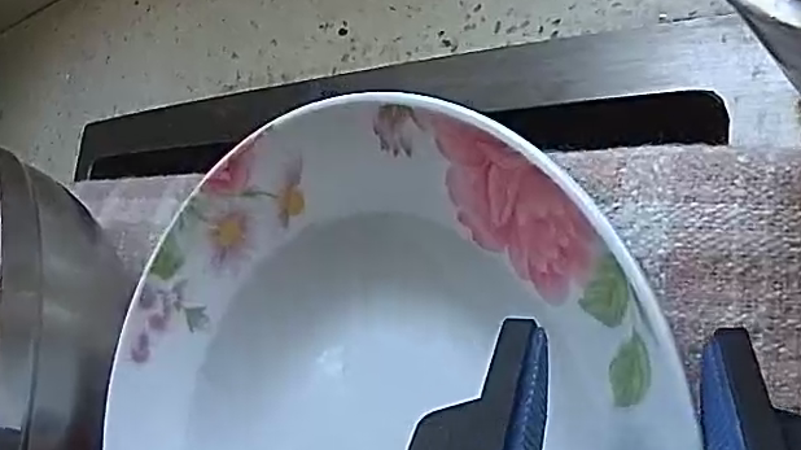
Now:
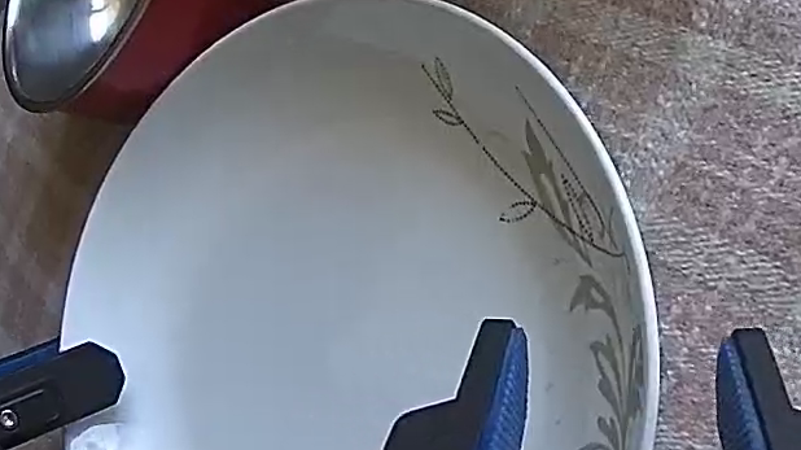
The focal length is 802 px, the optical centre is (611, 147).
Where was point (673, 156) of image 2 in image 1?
out of view
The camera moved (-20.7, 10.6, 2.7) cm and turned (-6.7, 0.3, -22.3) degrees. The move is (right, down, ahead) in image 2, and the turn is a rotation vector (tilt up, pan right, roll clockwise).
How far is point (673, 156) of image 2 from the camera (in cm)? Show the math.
Same point in image 1: out of view, so can't triangulate
Depth ≈ 17.4 cm
